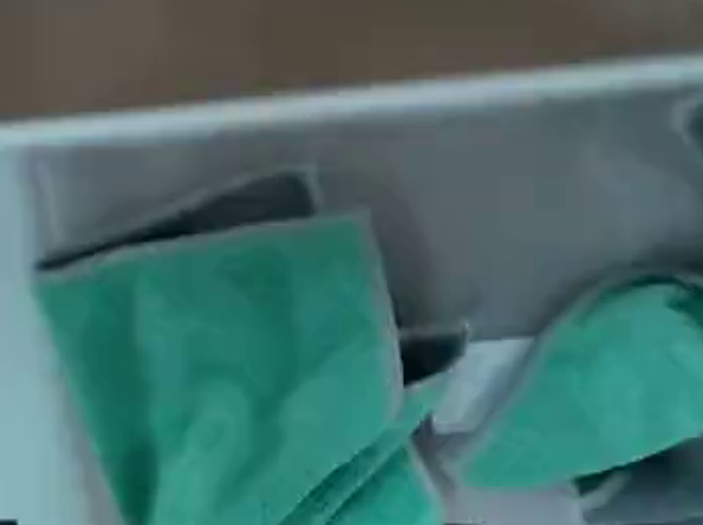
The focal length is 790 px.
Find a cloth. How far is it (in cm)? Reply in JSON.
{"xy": [235, 367], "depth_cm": 24.9}
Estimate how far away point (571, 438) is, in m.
0.267
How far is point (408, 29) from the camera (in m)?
0.245
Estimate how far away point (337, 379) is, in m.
0.250
